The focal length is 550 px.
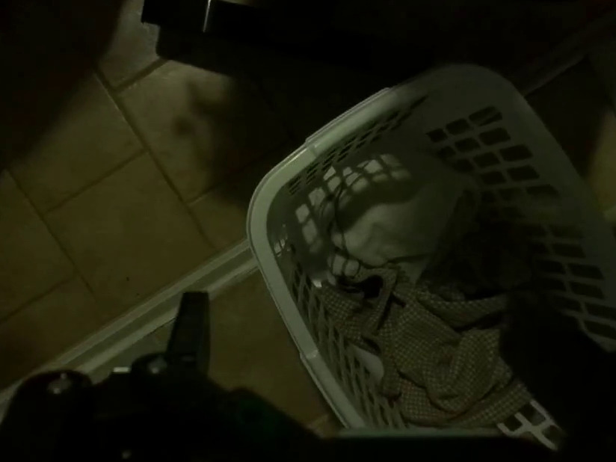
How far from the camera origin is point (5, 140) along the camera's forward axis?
1.33 m

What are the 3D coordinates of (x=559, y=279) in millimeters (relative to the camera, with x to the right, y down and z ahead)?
(395, 78, 910)

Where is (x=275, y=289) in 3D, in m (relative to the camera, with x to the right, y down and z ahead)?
(-0.044, 0.079, 0.732)

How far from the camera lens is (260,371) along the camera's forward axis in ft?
3.37

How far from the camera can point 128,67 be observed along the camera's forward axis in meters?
1.33

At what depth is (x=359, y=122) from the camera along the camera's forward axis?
71.5 centimetres

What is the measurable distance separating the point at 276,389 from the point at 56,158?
2.677 feet

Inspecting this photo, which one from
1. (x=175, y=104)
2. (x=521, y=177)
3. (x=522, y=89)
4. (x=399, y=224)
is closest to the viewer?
(x=521, y=177)

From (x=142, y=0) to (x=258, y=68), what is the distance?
0.33 metres

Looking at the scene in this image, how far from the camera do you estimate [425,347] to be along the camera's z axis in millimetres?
961

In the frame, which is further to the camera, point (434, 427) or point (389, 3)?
point (389, 3)

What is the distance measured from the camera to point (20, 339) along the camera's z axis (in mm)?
1386

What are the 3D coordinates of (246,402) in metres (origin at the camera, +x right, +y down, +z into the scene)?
(-0.011, 0.031, 0.097)

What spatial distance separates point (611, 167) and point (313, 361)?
681mm

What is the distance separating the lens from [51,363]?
4.578ft

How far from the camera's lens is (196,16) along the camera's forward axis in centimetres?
123.3

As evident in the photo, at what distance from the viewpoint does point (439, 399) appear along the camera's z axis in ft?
3.17

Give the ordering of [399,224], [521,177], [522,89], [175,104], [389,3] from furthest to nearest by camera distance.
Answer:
[175,104], [389,3], [522,89], [399,224], [521,177]

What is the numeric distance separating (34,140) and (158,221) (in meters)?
0.37

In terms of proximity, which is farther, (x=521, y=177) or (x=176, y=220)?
(x=176, y=220)

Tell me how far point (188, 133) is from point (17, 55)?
458 mm

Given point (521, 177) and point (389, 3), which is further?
point (389, 3)

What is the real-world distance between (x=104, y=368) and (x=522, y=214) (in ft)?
2.54
